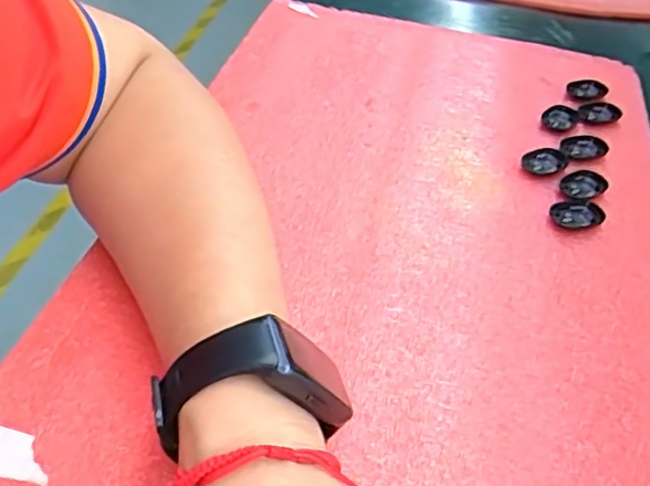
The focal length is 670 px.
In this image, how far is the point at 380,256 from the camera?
31.8 cm

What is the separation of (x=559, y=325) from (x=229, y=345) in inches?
6.35

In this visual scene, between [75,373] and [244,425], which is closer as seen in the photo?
[244,425]

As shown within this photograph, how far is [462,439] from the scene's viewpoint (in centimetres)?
25.1

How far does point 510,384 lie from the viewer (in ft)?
0.886

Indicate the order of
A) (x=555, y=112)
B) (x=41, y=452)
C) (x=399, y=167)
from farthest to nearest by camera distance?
(x=555, y=112)
(x=399, y=167)
(x=41, y=452)

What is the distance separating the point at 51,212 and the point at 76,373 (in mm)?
1224

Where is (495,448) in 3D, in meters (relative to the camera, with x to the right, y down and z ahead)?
(0.064, 0.077, 0.249)

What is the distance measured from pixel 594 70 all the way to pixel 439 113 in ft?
0.452

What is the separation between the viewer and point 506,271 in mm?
319

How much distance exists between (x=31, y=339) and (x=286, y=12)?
1.067 feet

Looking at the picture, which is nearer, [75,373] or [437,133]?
[75,373]

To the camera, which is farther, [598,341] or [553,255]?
[553,255]

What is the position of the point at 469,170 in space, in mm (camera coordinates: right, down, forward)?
(81, -41, 376)

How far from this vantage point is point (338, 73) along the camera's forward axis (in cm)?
44.4

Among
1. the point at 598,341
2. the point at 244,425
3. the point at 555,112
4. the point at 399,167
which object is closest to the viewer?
the point at 244,425

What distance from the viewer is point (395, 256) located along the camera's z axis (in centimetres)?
31.9

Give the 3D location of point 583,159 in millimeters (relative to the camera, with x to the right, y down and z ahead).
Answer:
(149, -48, 387)

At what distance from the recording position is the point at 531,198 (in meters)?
0.360

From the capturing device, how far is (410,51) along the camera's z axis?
471 millimetres

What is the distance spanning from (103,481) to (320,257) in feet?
0.447

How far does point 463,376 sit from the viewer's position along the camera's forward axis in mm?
273

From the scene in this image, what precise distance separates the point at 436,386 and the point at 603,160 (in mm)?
198
